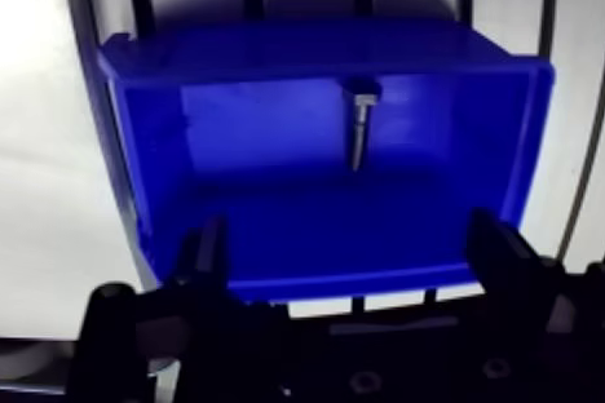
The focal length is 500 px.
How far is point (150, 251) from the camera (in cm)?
22.0
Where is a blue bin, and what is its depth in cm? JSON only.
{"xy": [230, 103], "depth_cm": 23.6}
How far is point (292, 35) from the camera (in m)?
0.191
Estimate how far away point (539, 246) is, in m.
0.293
